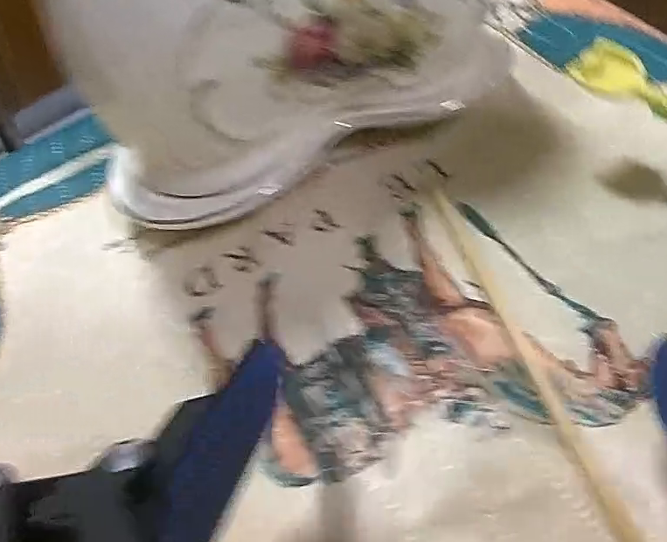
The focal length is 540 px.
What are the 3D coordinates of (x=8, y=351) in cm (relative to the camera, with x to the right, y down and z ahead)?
(-13.7, 3.6, 19.2)

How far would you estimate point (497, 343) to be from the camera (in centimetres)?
15.4

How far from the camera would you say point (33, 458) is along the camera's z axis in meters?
0.158

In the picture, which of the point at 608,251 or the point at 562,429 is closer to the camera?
the point at 562,429

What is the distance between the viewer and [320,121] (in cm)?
20.3

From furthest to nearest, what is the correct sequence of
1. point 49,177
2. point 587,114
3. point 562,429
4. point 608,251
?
1. point 49,177
2. point 587,114
3. point 608,251
4. point 562,429

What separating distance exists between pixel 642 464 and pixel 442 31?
15.7 cm

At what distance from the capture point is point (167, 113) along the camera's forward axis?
160mm

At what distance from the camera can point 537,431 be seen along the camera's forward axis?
5.22 inches

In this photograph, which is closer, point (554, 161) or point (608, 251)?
point (608, 251)

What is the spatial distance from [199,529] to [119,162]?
18.3 cm

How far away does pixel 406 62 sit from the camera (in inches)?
7.36

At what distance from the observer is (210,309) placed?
0.616 feet

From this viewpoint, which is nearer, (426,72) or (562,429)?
(562,429)

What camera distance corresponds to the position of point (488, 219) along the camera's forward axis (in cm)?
18.8

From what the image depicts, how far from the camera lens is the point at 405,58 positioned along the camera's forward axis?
185mm

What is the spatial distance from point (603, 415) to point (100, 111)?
0.186 m

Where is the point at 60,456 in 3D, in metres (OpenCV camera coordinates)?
(-0.094, 0.063, 0.157)

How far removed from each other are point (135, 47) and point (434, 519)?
15.1 centimetres

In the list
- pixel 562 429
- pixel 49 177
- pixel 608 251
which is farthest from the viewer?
pixel 49 177

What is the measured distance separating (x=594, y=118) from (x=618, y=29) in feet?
0.310

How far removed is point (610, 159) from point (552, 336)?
89 mm

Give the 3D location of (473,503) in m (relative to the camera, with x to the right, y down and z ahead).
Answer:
(0.032, 0.060, 0.125)
